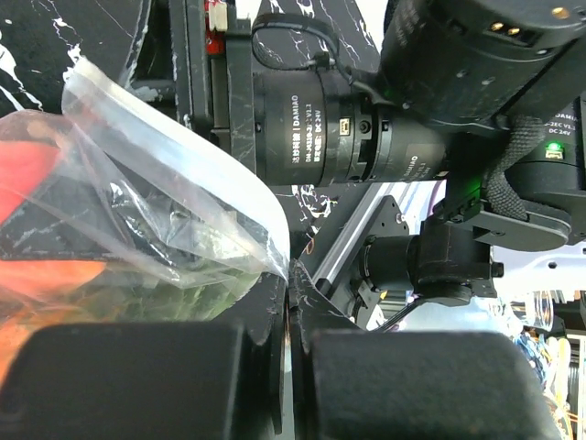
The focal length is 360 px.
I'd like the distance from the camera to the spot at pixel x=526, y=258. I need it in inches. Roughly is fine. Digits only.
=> 12
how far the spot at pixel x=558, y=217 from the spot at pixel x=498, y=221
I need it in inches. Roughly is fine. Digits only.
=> 1
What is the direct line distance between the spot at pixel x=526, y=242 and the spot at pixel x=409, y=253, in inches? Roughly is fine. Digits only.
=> 8
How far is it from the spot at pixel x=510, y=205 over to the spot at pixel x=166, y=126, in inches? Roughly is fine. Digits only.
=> 6
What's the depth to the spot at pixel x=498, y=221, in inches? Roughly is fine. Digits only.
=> 7
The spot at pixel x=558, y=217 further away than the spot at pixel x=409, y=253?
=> no
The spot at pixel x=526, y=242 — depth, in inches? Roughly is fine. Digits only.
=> 7
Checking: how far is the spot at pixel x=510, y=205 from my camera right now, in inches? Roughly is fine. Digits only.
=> 6
